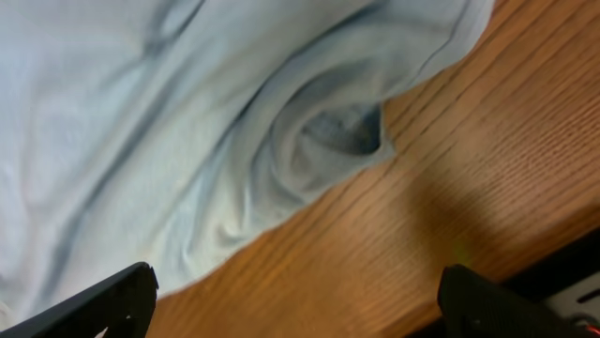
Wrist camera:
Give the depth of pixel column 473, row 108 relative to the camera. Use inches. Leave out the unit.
7

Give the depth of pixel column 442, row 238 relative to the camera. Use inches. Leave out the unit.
8

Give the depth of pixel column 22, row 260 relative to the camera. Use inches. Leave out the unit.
10

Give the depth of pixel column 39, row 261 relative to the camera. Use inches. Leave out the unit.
9

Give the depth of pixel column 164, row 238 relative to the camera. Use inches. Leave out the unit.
8

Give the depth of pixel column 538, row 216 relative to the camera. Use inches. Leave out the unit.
8

